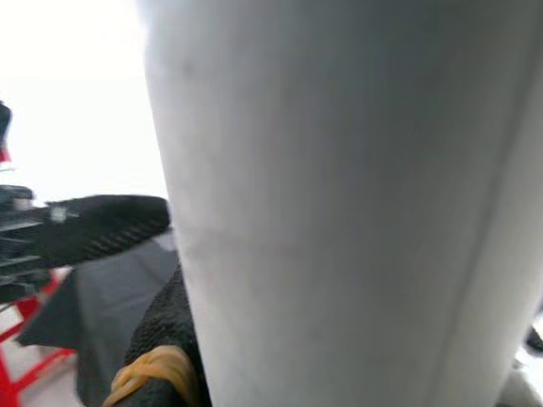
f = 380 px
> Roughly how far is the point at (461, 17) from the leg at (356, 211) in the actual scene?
Close to 0.023 m.
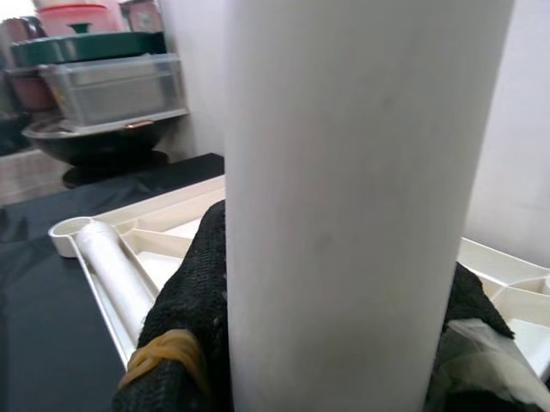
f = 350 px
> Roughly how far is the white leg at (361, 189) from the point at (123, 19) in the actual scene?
Close to 1.185 m.
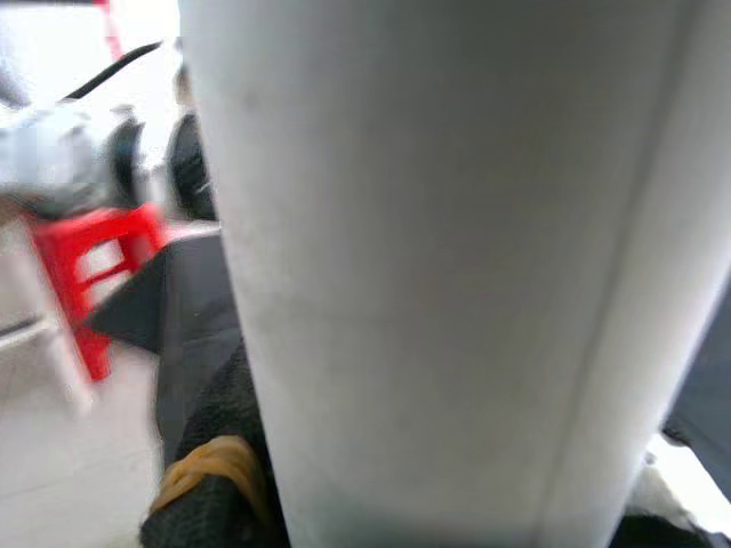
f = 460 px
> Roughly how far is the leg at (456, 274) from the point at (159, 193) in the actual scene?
Close to 0.210 m.
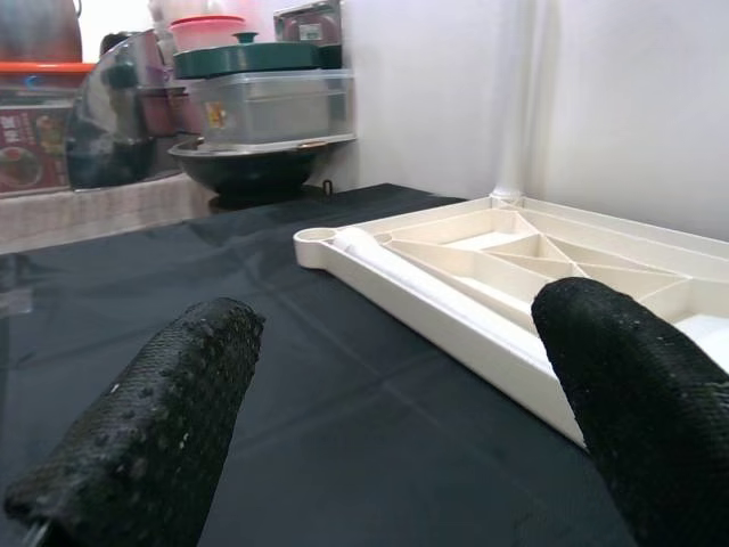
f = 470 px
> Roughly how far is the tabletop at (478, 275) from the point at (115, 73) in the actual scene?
Close to 1.052 m.
